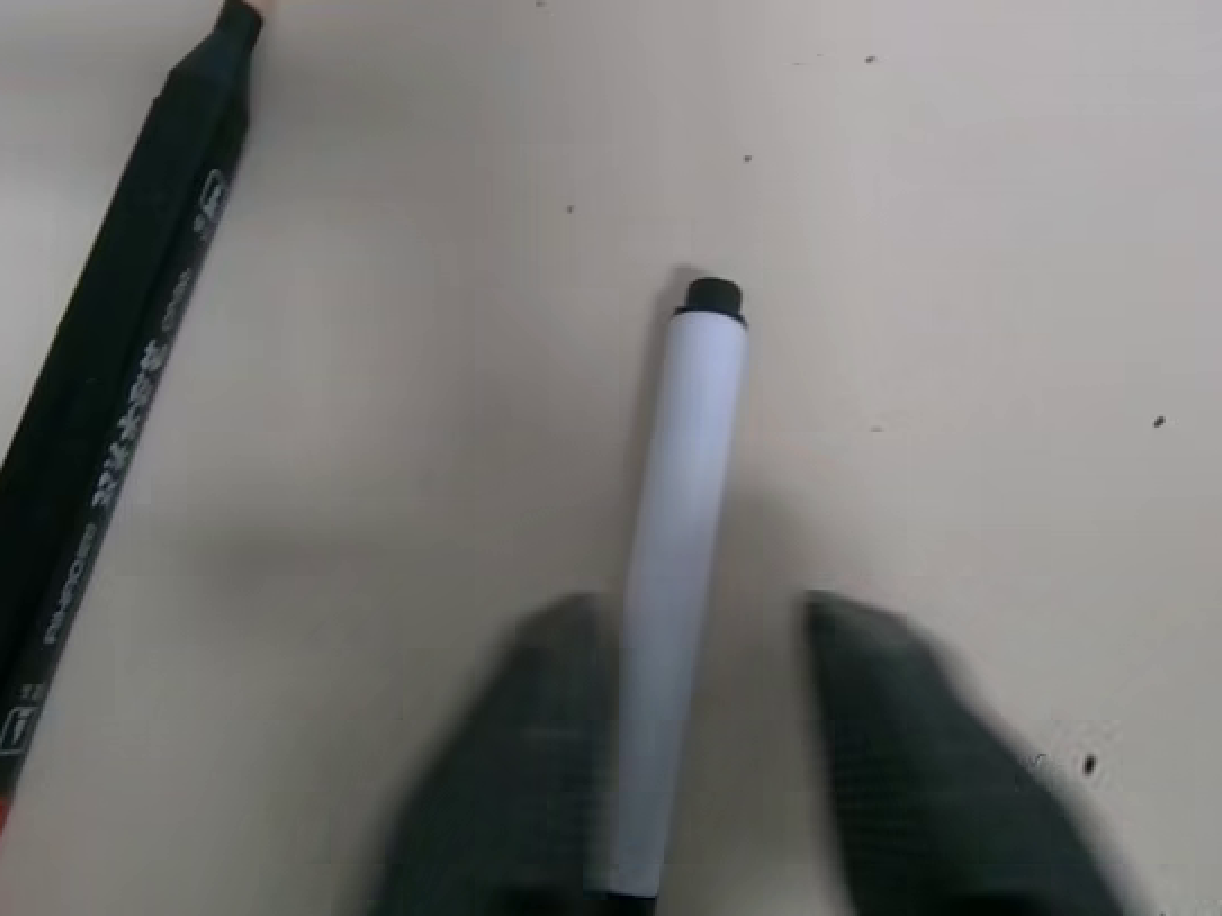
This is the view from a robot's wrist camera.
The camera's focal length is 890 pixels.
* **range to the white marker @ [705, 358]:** 10.5 cm
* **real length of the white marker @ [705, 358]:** 7.1 cm
